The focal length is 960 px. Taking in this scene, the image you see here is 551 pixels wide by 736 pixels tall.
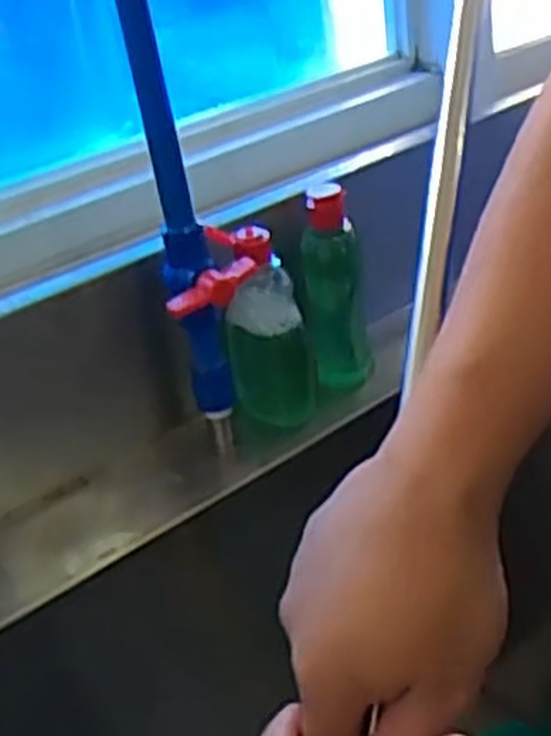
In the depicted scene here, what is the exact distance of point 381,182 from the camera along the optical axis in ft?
2.603

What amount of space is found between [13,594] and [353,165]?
0.405 meters

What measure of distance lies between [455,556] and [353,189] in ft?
1.652

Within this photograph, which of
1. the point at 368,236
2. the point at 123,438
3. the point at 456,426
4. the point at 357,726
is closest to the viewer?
the point at 456,426

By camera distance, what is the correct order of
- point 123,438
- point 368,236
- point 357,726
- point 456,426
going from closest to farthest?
1. point 456,426
2. point 357,726
3. point 123,438
4. point 368,236

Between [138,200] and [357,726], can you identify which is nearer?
[357,726]

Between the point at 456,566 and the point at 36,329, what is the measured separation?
1.300ft

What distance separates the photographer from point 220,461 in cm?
71.4

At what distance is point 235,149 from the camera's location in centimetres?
81.0

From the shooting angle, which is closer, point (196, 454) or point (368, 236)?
point (196, 454)

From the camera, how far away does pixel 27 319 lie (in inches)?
25.08

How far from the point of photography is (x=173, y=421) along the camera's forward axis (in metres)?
0.735

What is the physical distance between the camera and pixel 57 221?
2.372ft

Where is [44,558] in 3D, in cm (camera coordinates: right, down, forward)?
(-15.0, 12.2, 65.2)

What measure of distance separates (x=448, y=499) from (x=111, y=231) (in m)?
0.479

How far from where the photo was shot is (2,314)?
0.625 meters

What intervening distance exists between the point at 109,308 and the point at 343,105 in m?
0.338

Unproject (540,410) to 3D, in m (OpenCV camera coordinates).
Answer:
(0.091, 0.014, 0.326)

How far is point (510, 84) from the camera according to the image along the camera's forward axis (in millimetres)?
878

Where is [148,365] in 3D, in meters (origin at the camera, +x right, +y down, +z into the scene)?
(-0.091, -0.003, 0.704)

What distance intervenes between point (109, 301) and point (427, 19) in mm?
474

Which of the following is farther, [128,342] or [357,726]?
[128,342]

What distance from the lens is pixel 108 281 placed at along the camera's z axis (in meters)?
0.654
